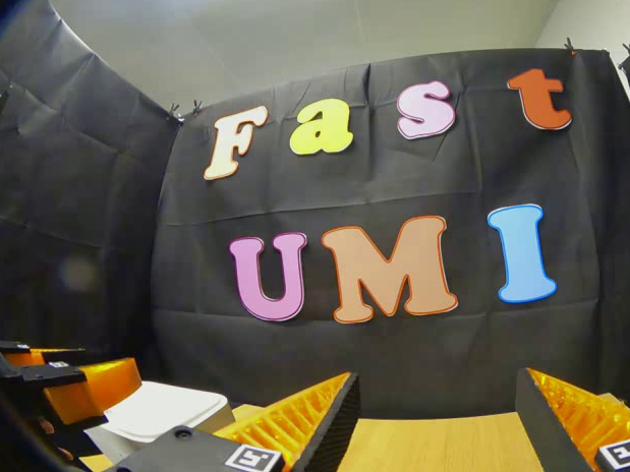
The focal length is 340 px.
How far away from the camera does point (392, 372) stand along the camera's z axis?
81.6 cm

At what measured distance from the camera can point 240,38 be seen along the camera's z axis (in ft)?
6.81

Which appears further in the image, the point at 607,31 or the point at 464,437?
the point at 607,31

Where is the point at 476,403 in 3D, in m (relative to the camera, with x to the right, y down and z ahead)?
(0.388, 0.500, 0.695)

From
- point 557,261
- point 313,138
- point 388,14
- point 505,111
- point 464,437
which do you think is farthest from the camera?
point 388,14

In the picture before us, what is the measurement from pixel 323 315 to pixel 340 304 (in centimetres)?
6.6

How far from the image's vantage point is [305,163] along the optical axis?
1099mm

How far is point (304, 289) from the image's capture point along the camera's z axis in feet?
3.23

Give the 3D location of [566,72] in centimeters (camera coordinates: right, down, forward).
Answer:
(85.1, -73.2, 84.6)

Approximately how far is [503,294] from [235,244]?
33.43 inches

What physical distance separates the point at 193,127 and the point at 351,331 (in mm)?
1133

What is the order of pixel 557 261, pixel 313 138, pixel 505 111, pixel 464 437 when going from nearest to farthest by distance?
pixel 464 437
pixel 557 261
pixel 505 111
pixel 313 138

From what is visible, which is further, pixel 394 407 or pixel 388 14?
pixel 388 14

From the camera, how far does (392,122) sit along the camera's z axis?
1026 mm

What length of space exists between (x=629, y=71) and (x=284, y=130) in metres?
1.33

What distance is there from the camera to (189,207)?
123.8cm

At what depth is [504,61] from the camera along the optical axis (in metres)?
0.95

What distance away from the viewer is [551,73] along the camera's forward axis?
2.836 feet

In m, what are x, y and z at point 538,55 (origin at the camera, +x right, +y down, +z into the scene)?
(0.774, -0.832, 0.906)

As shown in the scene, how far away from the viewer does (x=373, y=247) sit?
3.044 feet

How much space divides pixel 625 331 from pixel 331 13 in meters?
2.55

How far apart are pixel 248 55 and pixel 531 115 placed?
224.3 centimetres

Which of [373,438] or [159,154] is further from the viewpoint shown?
[159,154]
